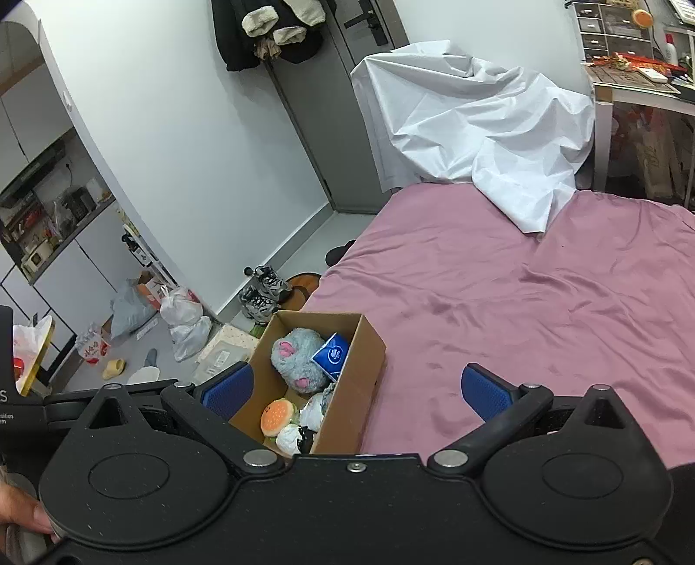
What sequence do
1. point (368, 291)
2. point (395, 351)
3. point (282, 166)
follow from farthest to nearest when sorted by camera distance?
point (282, 166), point (368, 291), point (395, 351)

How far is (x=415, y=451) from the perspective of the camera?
326 mm

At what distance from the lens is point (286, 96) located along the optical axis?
4.513 feet

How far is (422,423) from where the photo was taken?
1.141 feet

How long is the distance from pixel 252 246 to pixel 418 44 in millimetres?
1107

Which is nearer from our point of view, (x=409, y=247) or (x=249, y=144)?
(x=409, y=247)

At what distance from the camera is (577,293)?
37.0 centimetres

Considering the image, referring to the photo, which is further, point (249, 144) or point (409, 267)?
point (249, 144)

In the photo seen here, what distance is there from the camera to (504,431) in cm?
6.5

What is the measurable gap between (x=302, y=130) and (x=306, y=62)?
0.391 metres

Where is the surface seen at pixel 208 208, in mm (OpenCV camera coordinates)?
(-625, -329, 1252)

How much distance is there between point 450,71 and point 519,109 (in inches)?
9.14

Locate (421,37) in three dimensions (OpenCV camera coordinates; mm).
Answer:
(218, -836, 840)

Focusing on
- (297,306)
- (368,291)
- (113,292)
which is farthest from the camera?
(113,292)

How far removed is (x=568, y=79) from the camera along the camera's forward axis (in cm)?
65.3

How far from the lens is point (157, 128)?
98.5 centimetres

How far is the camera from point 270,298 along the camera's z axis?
1318 millimetres

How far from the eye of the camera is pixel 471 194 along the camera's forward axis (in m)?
0.626

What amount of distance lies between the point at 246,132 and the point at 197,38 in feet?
1.737

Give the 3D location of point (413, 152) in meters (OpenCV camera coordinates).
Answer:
(0.135, -0.315, 0.713)

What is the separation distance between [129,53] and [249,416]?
1.346 metres

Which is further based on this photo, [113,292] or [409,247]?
[113,292]

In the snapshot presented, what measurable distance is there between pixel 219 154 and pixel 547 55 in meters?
1.293
